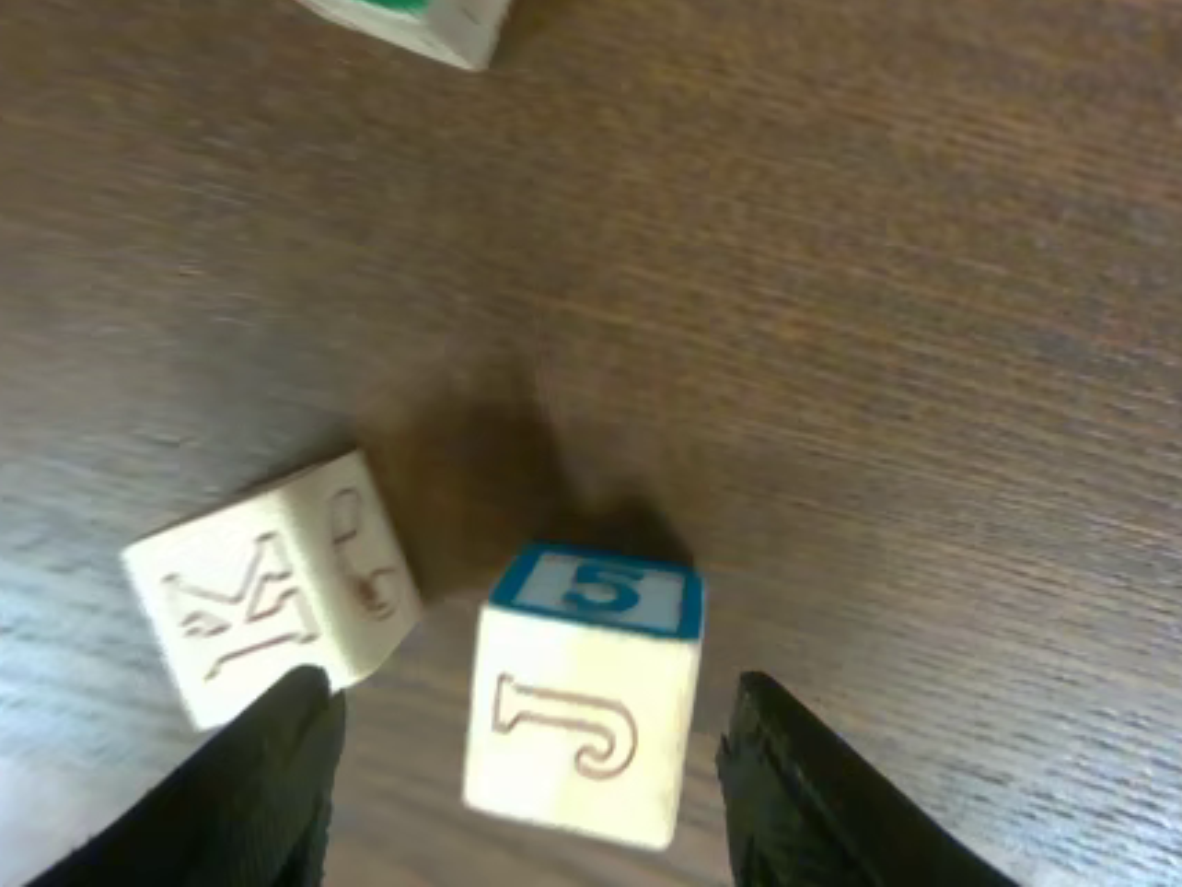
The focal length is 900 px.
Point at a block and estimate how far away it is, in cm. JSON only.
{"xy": [592, 623], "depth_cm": 11.9}
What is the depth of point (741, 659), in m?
0.146
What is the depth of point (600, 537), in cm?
14.8
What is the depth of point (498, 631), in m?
0.121
